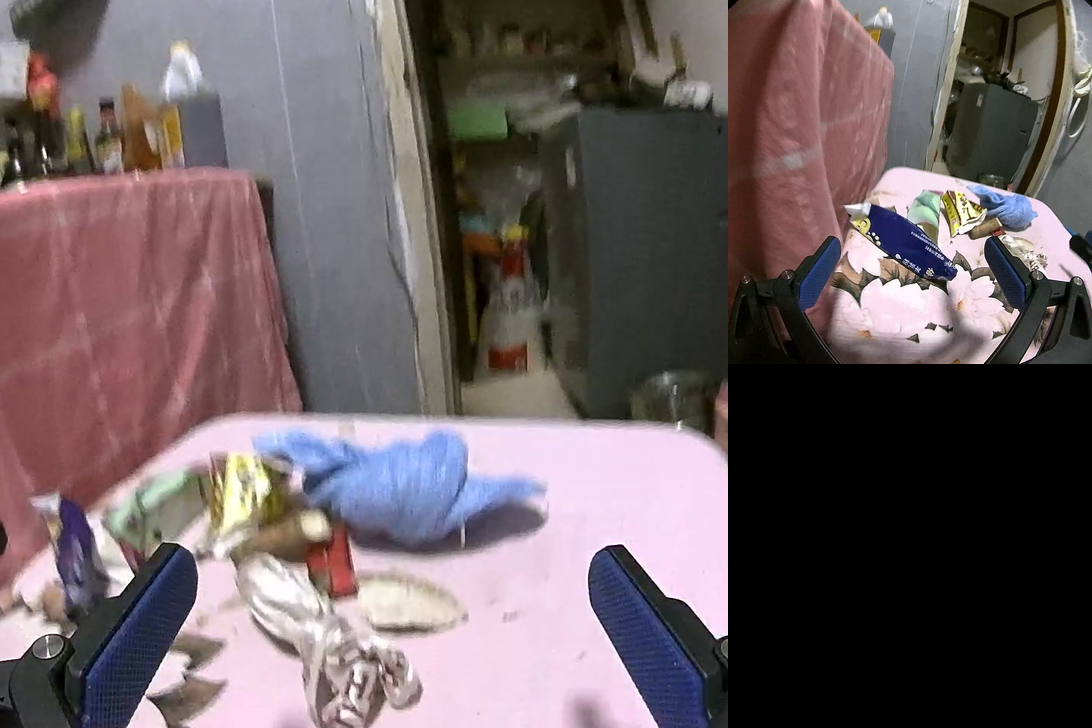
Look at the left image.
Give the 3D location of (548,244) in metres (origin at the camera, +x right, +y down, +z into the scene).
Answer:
(0.592, -0.399, 1.416)

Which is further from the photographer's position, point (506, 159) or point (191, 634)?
point (506, 159)

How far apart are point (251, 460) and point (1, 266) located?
0.251m

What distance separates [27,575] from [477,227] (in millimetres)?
1546

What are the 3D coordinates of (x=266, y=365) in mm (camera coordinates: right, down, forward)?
(-141, 0, 670)

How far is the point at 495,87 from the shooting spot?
1633 millimetres

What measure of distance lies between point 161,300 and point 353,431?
256mm

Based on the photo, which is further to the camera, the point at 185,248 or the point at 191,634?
the point at 185,248

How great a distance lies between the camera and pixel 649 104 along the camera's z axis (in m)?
0.928

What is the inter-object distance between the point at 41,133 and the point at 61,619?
0.771 meters

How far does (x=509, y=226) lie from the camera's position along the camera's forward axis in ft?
5.774

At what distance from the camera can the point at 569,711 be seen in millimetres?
125

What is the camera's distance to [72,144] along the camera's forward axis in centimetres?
68.3

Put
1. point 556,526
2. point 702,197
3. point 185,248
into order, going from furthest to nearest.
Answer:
point 702,197, point 185,248, point 556,526

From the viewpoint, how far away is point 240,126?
71.9 centimetres

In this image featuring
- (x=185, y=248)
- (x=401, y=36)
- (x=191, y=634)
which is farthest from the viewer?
(x=401, y=36)

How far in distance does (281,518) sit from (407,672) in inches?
5.17

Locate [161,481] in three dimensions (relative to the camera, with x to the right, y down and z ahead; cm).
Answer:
(-13.0, 7.2, 27.5)

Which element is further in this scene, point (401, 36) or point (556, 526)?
point (401, 36)

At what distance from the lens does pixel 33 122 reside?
23.01 inches

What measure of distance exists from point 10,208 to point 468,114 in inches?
68.05

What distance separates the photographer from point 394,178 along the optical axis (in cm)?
71.0

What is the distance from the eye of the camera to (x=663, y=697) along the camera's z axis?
0.185ft
